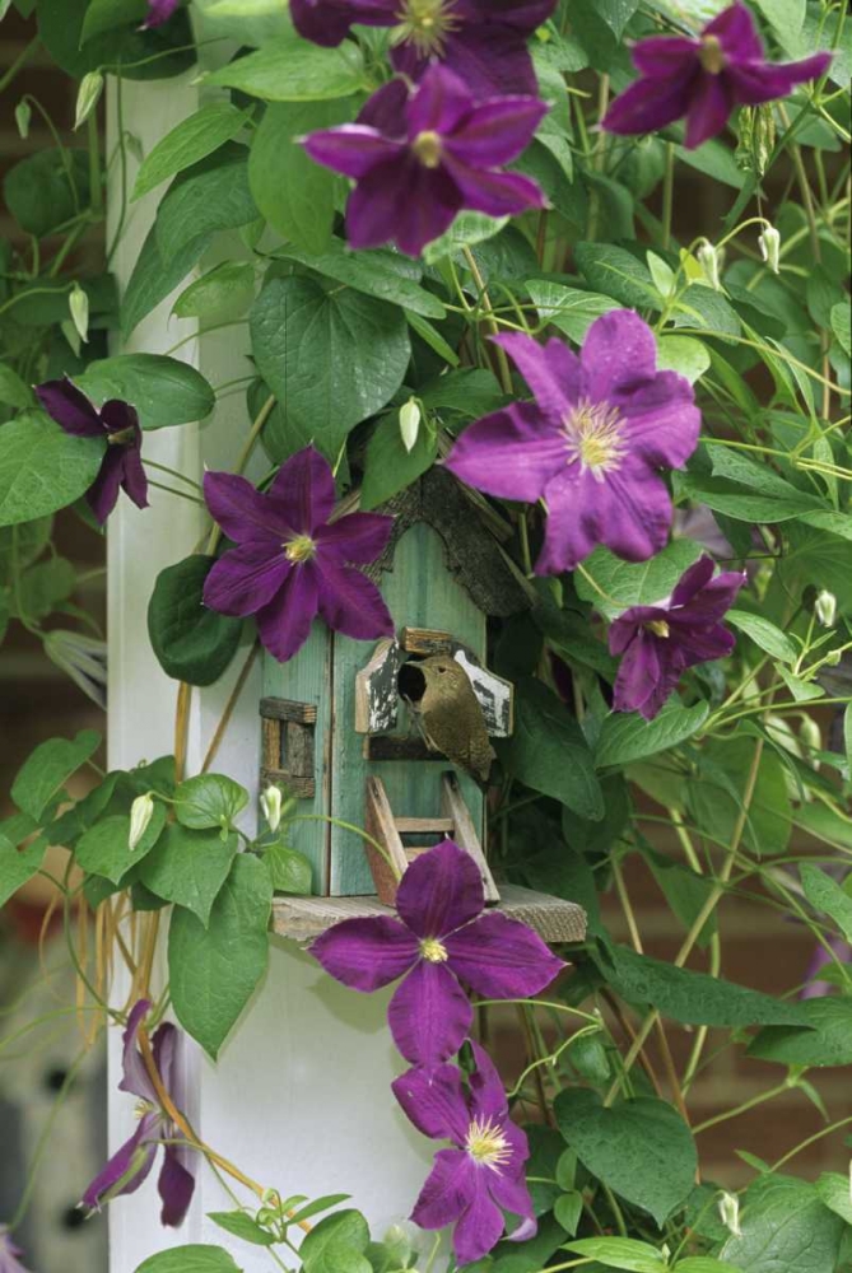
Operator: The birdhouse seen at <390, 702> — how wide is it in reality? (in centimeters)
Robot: 15.3 centimeters
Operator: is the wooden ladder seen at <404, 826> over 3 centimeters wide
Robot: Yes
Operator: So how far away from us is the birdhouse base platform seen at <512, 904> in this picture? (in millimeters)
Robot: 1515 millimeters
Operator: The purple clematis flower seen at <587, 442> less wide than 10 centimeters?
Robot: No
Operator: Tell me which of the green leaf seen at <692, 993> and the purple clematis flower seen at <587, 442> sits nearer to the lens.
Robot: The purple clematis flower
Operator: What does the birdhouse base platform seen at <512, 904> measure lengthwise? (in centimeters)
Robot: 18.6 centimeters
